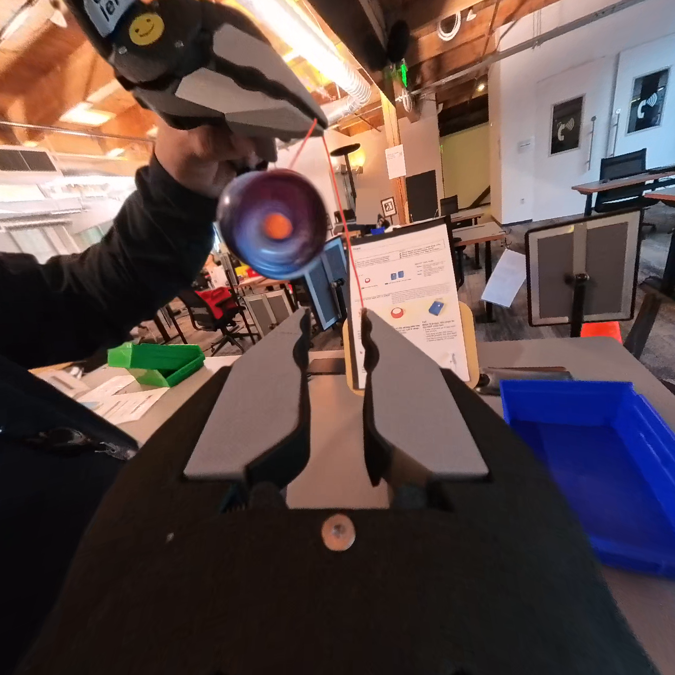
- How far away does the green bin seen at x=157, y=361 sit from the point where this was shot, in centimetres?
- ~119.4 cm
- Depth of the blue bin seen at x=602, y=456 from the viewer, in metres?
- ~0.509 m
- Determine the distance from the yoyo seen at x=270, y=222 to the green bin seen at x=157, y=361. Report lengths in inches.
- ~50.4 in
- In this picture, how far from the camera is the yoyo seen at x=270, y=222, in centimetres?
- ~15.2 cm
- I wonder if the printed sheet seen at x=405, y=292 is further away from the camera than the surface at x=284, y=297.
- nope
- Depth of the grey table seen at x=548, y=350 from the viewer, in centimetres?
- ~82.8 cm
